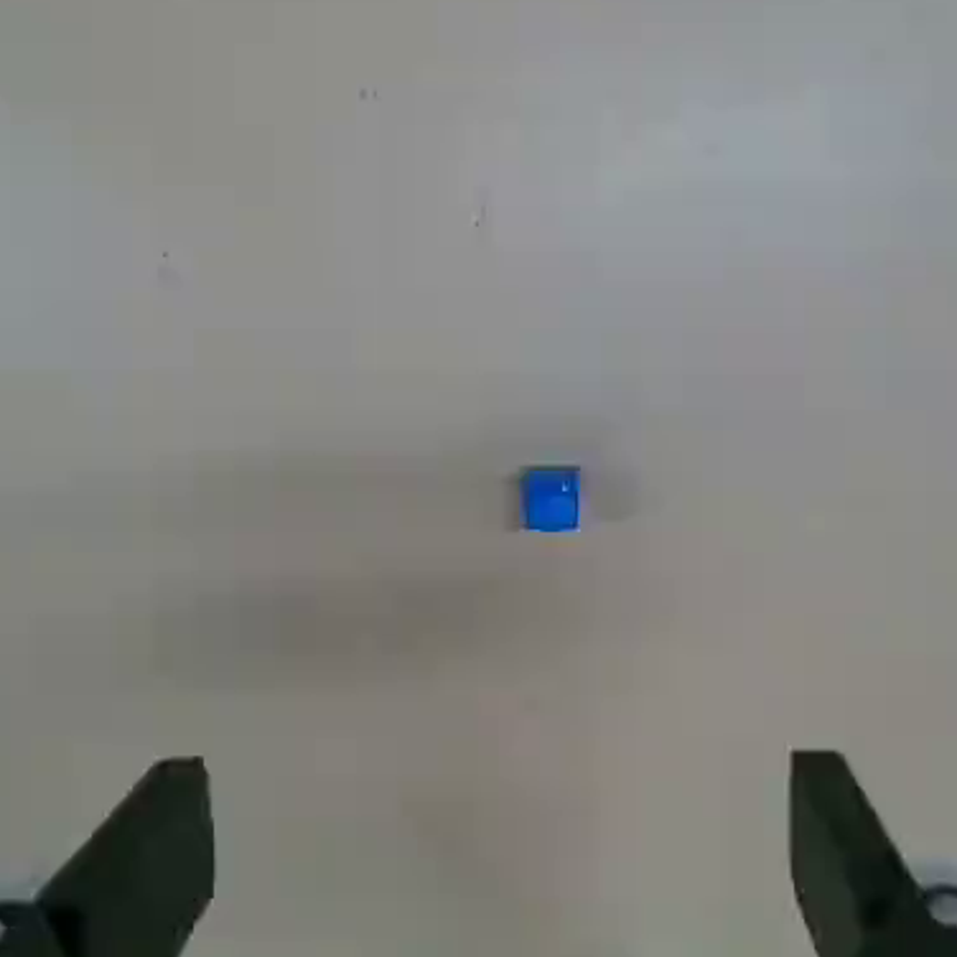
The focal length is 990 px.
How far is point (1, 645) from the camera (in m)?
0.631
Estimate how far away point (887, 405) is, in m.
0.599
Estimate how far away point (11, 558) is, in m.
0.623
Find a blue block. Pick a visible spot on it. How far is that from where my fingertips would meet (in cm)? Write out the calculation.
Where the fingertips would meet: at (509, 759), depth ≈ 15.6 cm
Blue block: at (551, 487), depth ≈ 58.3 cm
Forward = object depth - fingertip depth = 58.3 - 15.6 = 42.7 cm
Right of the fingertips ≈ 0.1 cm
Down from the fingertips ≈ -1.1 cm
Distance = sqrt(forward^2 + right^2 + down^2) = sqrt(42.7^2 + 0.1^2 + (-1.1)^2) = 42.7 cm
